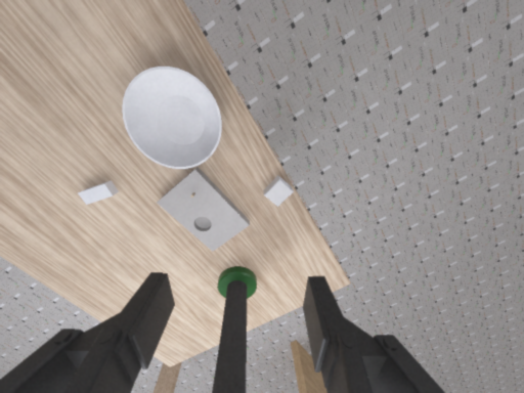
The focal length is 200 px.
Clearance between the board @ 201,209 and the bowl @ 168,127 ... 1.7 centimeters
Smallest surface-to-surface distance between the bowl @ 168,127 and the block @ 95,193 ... 10.3 centimeters
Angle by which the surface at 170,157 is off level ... 54°
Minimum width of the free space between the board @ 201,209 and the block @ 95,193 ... 7.3 centimeters
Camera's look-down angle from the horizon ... 66°
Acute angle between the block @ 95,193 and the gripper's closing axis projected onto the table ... 19°
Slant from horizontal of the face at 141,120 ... 49°
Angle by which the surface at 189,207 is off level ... 0°
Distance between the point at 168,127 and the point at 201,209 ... 14.8 centimeters
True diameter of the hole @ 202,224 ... 3.3 centimeters
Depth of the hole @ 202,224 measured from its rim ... 1.1 centimeters
